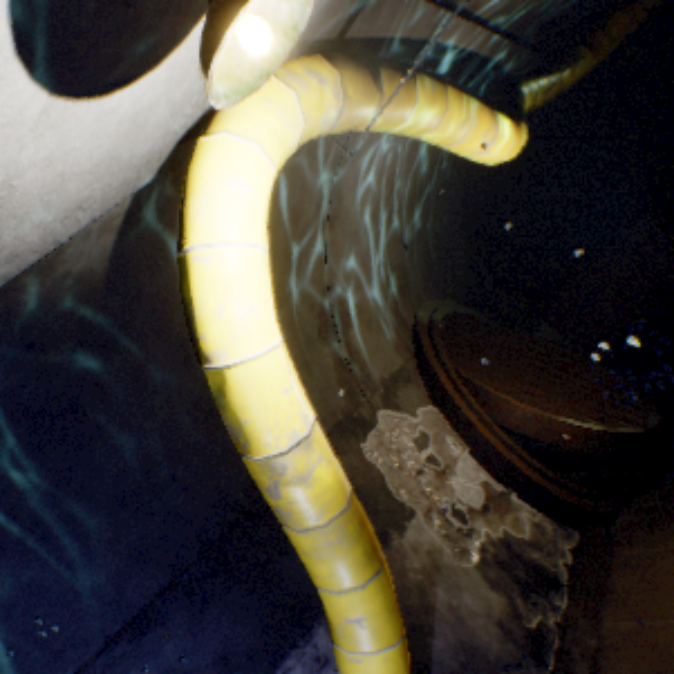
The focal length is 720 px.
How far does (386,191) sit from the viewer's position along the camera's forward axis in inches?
298

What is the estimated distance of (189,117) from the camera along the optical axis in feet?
11.7

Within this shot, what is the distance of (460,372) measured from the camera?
25.2ft

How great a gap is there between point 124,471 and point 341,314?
9.28ft

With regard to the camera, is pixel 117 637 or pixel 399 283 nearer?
pixel 117 637

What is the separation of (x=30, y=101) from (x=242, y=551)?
3190 millimetres

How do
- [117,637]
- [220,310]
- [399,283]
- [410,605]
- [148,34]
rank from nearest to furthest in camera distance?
[148,34] → [220,310] → [117,637] → [410,605] → [399,283]

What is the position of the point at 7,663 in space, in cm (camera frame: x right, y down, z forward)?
(-206, 204, 400)

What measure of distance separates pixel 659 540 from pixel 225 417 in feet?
18.3

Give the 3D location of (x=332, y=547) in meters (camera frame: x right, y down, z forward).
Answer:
(-0.03, 1.12, 3.68)

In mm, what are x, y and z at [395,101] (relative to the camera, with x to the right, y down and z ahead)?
(312, -1402, 4778)

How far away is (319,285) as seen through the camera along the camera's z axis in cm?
623

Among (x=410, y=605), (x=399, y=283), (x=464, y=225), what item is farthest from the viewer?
(x=464, y=225)

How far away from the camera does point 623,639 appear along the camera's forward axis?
5.93 m

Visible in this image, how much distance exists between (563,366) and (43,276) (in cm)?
691

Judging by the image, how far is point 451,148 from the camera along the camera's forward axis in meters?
6.02

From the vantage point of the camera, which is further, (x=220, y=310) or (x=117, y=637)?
(x=117, y=637)

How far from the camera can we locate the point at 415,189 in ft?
28.0

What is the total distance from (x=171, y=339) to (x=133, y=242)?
0.75 meters

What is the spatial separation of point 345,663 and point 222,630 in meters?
0.97

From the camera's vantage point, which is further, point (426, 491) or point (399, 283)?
point (399, 283)

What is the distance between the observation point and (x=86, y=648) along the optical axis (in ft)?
13.8

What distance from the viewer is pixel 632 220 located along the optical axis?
45.4 feet
